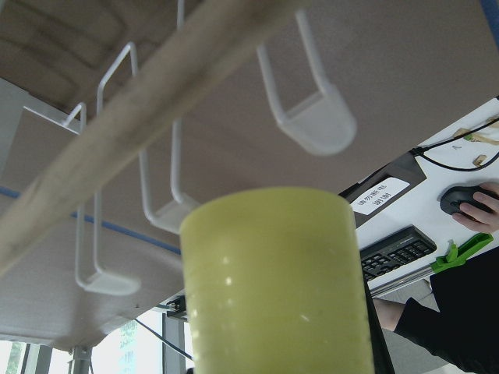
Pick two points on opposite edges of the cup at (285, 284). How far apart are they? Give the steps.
Actual size: about 5.8 cm
Edges: (186, 295), (361, 276)
Size in the image = sqrt((361 - 186)^2 + (295 - 276)^2) = 176 px
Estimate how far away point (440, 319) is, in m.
1.034
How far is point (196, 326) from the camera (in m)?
0.112
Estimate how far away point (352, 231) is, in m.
0.123
